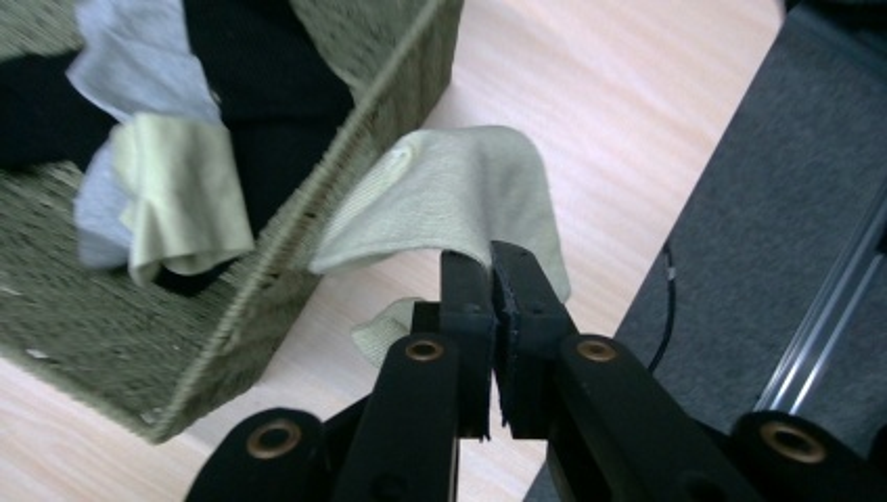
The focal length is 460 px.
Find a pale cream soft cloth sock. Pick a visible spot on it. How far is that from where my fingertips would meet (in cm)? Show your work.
Where the fingertips would meet: pixel (478, 277), depth: about 11.2 cm
Pale cream soft cloth sock: pixel (183, 216), depth: about 25.1 cm
Forward = object depth - fingertip depth = 25.1 - 11.2 = 13.9 cm
Right of the fingertips: about -15.3 cm
Down from the fingertips: about -2.6 cm
Distance = sqrt(forward^2 + right^2 + down^2) = sqrt(13.9^2 + (-15.3)^2 + (-2.6)^2) = 20.8 cm
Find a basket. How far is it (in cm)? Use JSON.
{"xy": [151, 352], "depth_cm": 26.3}
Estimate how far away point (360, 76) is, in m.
0.315
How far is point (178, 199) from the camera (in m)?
0.251
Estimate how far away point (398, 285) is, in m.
0.317
